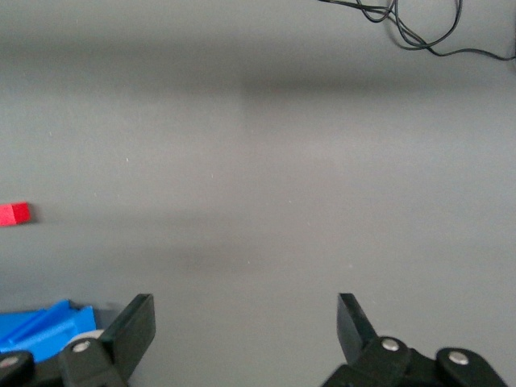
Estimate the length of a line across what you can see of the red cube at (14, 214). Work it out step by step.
Actual size ≈ 3.8 cm
Opposite edges: (13, 203), (15, 224)
Apparent size = √((15 − 13)² + (224 − 203)²) = 21 px
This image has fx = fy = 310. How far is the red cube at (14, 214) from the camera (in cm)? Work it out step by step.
Depth = focal length × actual size ÷ apparent size = 310 × 3.8 ÷ 21 = 56.1 cm
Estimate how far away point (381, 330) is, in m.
0.602
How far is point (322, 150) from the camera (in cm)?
55.4
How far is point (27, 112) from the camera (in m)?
0.563
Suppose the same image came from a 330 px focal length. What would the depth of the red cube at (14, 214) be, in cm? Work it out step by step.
Depth = focal length × actual size ÷ apparent size = 330 × 3.8 ÷ 21 = 59.7 cm
